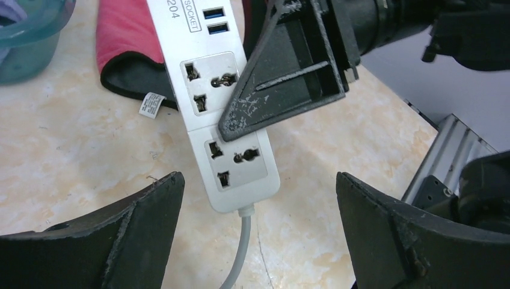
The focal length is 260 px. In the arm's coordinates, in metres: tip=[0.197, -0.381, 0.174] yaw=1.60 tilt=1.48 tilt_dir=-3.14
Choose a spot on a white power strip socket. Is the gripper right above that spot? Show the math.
White power strip socket: pixel (201, 43)
Going straight down, the gripper lands at: (250, 191)
Offset right in the picture: about -0.046 m
Offset up in the picture: about 0.070 m
Picture right, in the arm's axes = (cos(yaw), sin(yaw)) = (cos(1.60), sin(1.60)) = (-0.029, 1.000)
Picture up, in the arm's axes = (-sin(yaw), cos(yaw)) = (-1.000, -0.029)
Move = offset right * picture right + offset up * picture up = -0.046 * (-0.029, 1.000) + 0.070 * (-1.000, -0.029) = (-0.069, -0.048) m
New position = tip + move = (0.197, -0.381) + (-0.069, -0.048) = (0.128, -0.429) m
Distance to move = sqrt((-0.069)^2 + (-0.048)^2) = 0.084 m
Lined up (within 0.02 m)? 0.084 >= 0.02, so no
